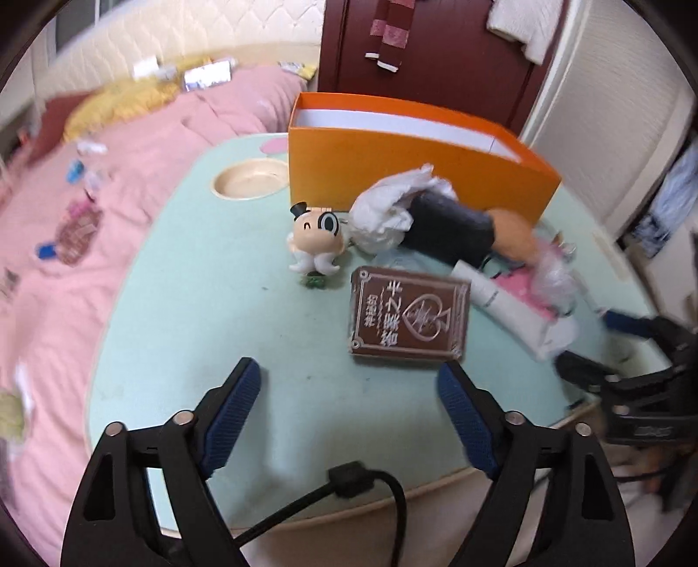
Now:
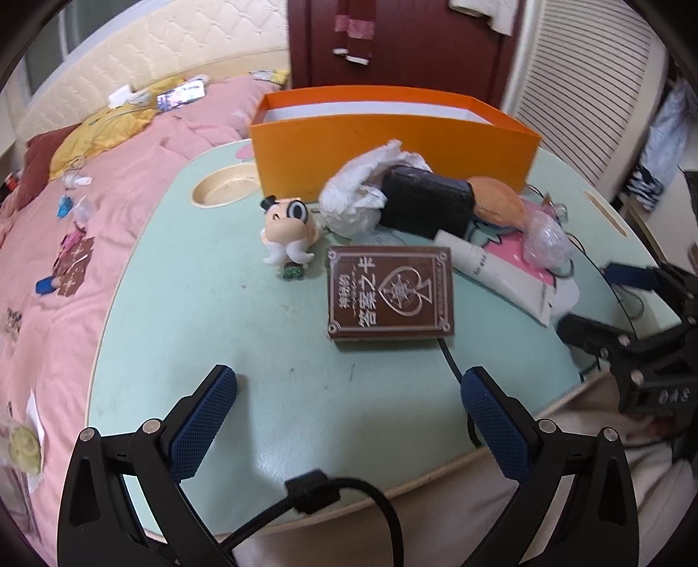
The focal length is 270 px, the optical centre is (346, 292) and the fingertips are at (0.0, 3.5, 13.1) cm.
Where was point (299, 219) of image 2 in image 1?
[330, 231]
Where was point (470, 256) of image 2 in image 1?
[483, 288]
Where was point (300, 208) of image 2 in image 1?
[331, 220]
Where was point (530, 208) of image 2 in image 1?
[542, 246]
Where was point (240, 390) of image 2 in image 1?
[261, 388]
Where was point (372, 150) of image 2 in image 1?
[405, 171]
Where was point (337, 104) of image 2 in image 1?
[373, 116]
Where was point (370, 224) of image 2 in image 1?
[394, 244]
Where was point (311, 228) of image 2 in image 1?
[339, 241]
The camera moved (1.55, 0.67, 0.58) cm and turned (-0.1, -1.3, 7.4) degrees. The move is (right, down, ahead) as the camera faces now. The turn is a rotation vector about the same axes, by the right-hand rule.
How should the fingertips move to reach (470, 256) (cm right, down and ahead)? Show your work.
In image 1: (483, 288)
Lens distortion: too large to triangulate
Depth by eye ≈ 13.8 cm
Right of the camera ≈ 6.9 cm
Down from the camera ≈ -2.0 cm
Offset = (right, down, depth) - fingertips = (6.9, -2.0, 13.8) - (0.0, 3.5, 13.1) = (6.9, -5.5, 0.7) cm
Between the fingers? no
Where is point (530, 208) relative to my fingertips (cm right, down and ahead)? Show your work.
In image 1: (542, 246)
Lens distortion: too large to triangulate
Depth by eye ≈ 17.1 cm
Right of the camera ≈ 14.8 cm
Down from the camera ≈ -6.7 cm
Offset = (right, down, depth) - fingertips = (14.8, -6.7, 17.1) - (0.0, 3.5, 13.1) = (14.8, -10.2, 4.0) cm
Between the fingers? no
